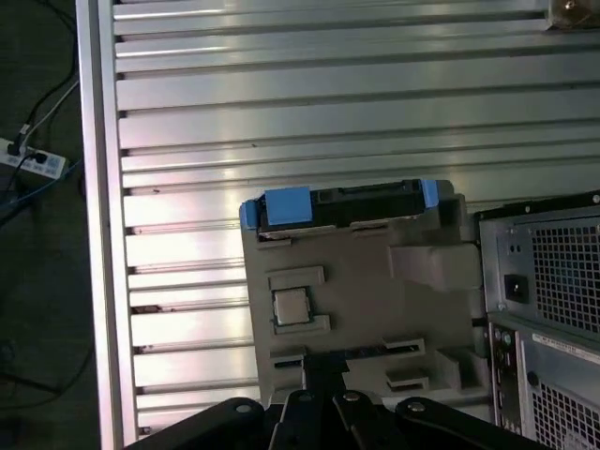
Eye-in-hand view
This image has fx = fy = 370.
**how far away is point (462, 75) from the small square silver processor chip at pixel (292, 306)**
About 11.6 inches

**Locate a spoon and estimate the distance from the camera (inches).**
Spoon not visible

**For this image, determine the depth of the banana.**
No banana in view

**Which is farther from the spot the photo was taken from, point (476, 397) or point (34, 299)?**
Point (34, 299)

